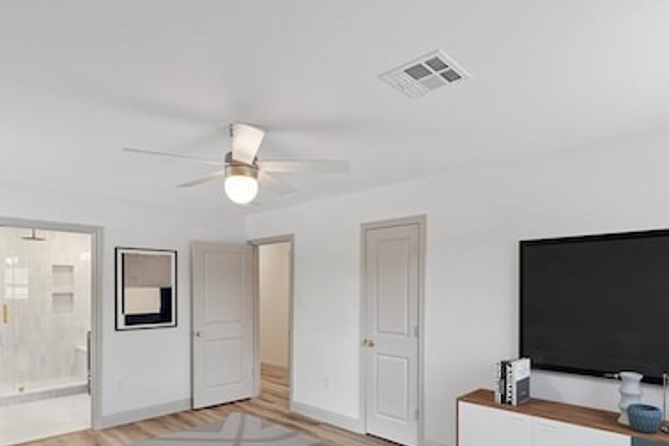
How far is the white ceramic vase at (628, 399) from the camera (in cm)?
256.8
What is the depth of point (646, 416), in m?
2.398
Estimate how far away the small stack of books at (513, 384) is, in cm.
296.3
